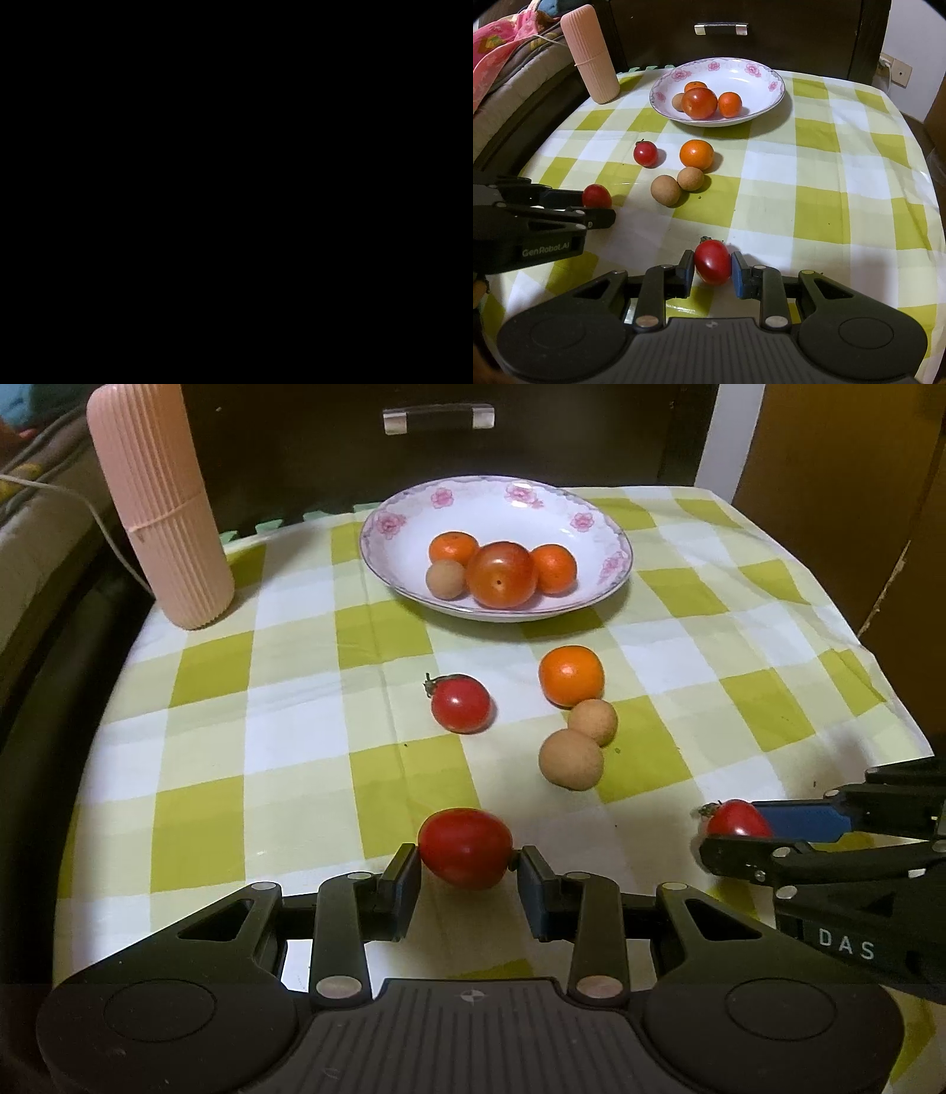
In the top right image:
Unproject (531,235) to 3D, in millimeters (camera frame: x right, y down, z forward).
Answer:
(-93, 16, 86)

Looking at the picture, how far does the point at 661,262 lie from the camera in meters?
0.184

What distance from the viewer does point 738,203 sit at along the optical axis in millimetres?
207

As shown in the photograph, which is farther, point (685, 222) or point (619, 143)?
point (619, 143)

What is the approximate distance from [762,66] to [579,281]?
14.60 inches

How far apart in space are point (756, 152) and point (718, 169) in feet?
0.156

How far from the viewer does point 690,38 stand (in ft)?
1.057

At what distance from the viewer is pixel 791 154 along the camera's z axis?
231 mm

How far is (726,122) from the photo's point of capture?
0.728ft

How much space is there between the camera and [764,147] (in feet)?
0.787

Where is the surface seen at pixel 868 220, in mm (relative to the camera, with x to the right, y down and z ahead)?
(155, 15, 176)

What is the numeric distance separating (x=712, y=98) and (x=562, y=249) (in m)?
0.220

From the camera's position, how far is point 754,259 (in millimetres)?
177

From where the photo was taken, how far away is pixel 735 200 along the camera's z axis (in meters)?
0.209

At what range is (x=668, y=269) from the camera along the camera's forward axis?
101 millimetres

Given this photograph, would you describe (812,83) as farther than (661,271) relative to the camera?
Yes

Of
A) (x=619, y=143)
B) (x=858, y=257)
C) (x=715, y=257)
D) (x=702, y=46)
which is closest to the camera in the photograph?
(x=715, y=257)

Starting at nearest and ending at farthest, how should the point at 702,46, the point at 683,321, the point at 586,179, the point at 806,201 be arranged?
the point at 683,321, the point at 806,201, the point at 586,179, the point at 702,46

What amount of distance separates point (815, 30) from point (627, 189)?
1.216ft

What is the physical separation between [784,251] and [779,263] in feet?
0.036

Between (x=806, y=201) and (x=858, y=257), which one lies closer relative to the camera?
(x=858, y=257)

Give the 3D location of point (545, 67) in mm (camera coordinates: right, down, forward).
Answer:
(-304, -254, 257)

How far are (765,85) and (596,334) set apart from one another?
1.096ft
